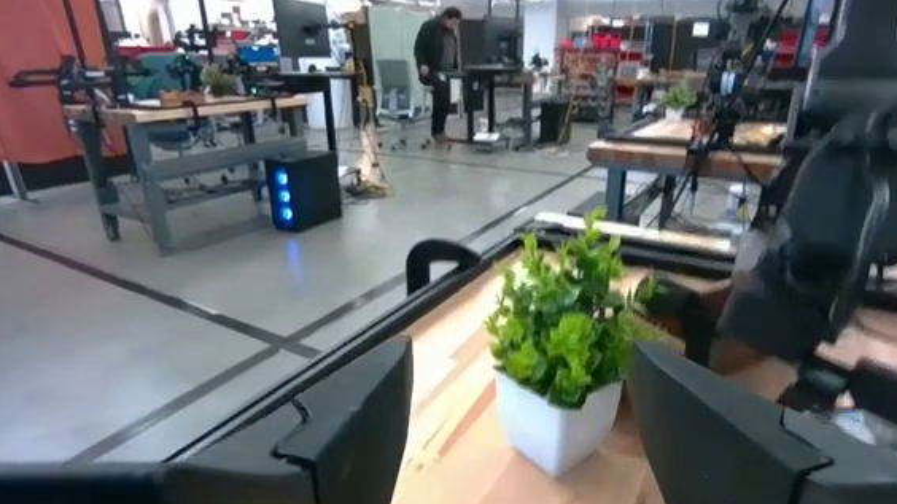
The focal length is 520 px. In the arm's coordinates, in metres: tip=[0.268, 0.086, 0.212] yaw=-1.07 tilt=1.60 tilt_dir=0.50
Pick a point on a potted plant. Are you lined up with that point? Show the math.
Potted plant: at (562, 344)
Going straight down, the gripper lands: below the picture
Error right in the picture ~ 0.036 m
Error up in the picture ~ 0.182 m
Picture right, in the arm's axes = (cos(yaw), sin(yaw)) = (cos(-1.07), sin(-1.07)) = (0.480, -0.877)
Picture up, in the arm's axes = (-sin(yaw), cos(yaw)) = (0.877, 0.480)
Move = error right * picture right + error up * picture up = 0.036 * (0.480, -0.877) + 0.182 * (0.877, 0.480) = (0.177, 0.056) m
Goal = tip + move = (0.268, 0.086) + (0.177, 0.056) = (0.445, 0.142) m
Length of the move = sqrt(0.177**2 + 0.056**2) = 0.186 m
Lined up (within 0.02 m)? 0.186 >= 0.02, so no
